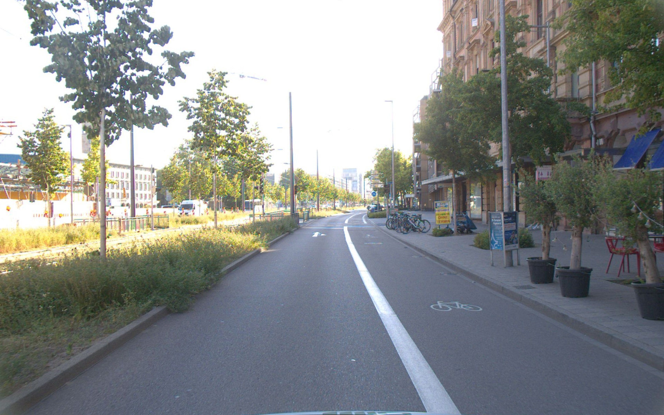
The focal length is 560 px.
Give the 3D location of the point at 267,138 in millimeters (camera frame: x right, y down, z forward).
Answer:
(-3670, -3279, 29349)

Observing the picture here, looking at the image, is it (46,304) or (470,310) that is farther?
(470,310)

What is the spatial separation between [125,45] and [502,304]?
7.29 meters

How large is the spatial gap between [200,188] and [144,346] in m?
57.5

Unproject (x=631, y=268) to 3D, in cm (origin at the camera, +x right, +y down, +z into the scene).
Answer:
(599, 125, 1137)

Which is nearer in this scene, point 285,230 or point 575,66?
point 575,66

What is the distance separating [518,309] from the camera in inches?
340

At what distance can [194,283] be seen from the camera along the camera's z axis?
8.40 meters

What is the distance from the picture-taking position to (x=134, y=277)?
7.89 meters

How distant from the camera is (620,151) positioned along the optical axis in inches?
787

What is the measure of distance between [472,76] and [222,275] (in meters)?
11.4

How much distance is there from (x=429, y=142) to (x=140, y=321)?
2136 cm

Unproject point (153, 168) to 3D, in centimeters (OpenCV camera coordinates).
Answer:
(-1345, -247, 4084)

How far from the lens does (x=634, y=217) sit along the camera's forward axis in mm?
7220

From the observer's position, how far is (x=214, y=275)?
1027 centimetres

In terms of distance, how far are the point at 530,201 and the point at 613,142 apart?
43.5ft

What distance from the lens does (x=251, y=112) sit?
64.2 ft

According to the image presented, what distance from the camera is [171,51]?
9.22m

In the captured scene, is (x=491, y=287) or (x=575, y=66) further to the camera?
(x=491, y=287)

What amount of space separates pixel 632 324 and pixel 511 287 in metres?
3.39

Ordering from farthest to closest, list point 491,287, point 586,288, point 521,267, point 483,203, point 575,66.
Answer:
point 483,203 → point 521,267 → point 491,287 → point 575,66 → point 586,288

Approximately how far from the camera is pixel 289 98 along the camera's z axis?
42.8 m

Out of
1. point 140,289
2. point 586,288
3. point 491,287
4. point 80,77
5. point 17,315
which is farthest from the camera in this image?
point 491,287
